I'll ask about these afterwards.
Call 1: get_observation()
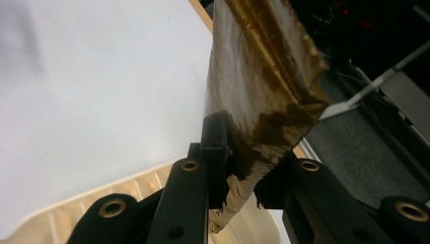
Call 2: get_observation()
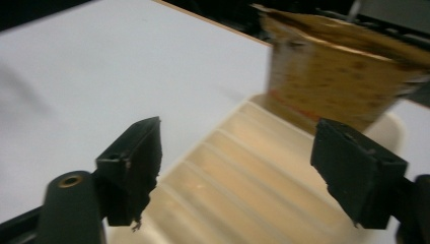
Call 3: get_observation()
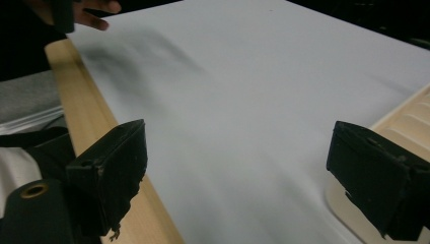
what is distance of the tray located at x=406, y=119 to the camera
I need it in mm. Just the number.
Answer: 179
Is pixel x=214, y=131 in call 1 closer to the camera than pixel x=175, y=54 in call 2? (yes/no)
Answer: Yes
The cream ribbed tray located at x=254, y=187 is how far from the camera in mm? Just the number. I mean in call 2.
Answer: 236
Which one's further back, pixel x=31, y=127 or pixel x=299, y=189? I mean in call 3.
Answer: pixel x=31, y=127
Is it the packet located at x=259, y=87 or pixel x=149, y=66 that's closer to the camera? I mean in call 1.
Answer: packet located at x=259, y=87
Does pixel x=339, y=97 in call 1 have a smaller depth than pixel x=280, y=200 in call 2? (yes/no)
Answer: No
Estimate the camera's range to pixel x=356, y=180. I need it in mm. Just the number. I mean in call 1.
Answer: 1233
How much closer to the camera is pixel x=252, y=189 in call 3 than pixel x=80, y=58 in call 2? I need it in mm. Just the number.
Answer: 195
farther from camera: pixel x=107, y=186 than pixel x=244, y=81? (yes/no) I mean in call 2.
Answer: No
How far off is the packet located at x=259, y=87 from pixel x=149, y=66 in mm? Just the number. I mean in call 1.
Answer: 390
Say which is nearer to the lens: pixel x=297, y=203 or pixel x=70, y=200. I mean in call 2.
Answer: pixel x=70, y=200
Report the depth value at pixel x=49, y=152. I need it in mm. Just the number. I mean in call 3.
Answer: 302
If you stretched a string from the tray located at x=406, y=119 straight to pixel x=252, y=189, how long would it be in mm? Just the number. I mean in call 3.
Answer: 141
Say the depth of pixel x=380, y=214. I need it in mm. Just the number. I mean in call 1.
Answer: 62
